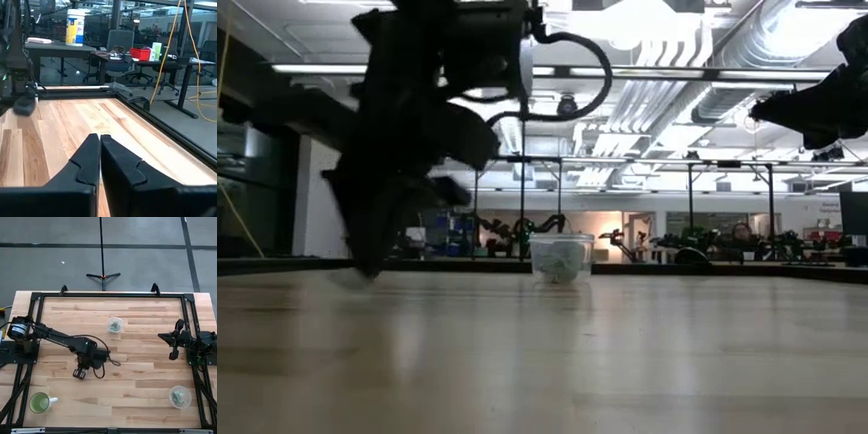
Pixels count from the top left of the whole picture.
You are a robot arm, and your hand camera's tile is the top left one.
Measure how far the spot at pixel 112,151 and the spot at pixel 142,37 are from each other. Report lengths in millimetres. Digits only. 3810
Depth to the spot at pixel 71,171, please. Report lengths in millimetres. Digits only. 65
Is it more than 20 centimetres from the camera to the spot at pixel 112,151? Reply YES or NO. NO
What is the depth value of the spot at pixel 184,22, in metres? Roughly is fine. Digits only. 3.58
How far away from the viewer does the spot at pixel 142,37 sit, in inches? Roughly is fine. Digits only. 143
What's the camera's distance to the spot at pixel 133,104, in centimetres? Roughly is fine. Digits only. 75
